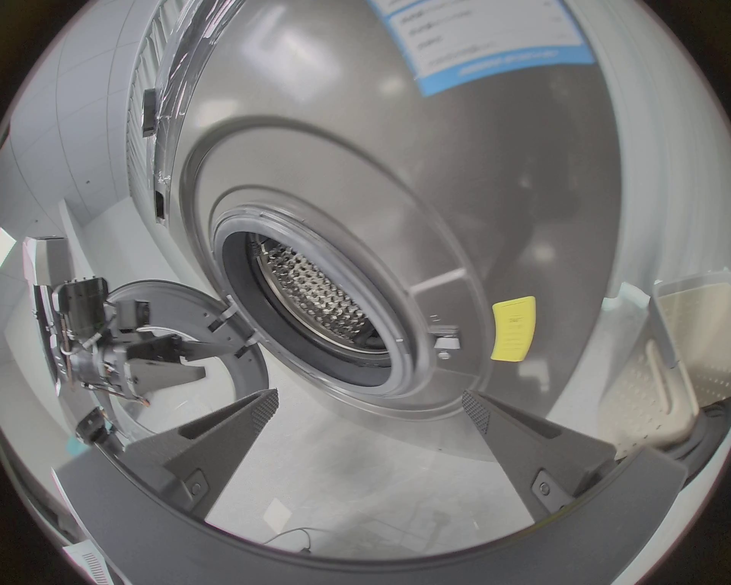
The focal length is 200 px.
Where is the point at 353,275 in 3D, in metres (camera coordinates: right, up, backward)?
(-0.009, 0.011, -0.138)

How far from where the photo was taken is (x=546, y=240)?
64 mm

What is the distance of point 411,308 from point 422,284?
25 millimetres

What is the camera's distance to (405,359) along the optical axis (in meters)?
0.18

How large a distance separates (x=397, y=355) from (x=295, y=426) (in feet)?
2.33

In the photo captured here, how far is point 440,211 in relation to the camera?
8.1cm

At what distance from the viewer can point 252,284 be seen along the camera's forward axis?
1.104 ft

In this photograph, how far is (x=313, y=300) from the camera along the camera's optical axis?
451mm

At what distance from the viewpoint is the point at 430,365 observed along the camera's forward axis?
0.560 feet

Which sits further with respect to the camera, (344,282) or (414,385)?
(414,385)

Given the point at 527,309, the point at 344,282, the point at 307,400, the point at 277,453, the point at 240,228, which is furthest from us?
the point at 307,400

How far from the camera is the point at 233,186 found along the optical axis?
0.461 ft

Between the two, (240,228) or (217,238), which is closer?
(240,228)

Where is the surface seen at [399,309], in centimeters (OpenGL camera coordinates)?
(2.5, -1.3, -14.4)

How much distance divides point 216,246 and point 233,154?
150mm

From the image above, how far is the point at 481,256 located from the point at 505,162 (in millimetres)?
42

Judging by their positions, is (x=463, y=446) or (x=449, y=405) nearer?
(x=449, y=405)

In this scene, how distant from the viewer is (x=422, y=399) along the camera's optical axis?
0.22 meters

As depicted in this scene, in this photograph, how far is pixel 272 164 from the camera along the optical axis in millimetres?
107

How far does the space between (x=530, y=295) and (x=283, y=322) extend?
1.331ft

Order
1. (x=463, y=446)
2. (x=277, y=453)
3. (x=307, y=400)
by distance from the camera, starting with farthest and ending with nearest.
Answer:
(x=307, y=400) > (x=277, y=453) > (x=463, y=446)

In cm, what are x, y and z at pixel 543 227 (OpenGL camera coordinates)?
(7.2, 2.6, -6.1)
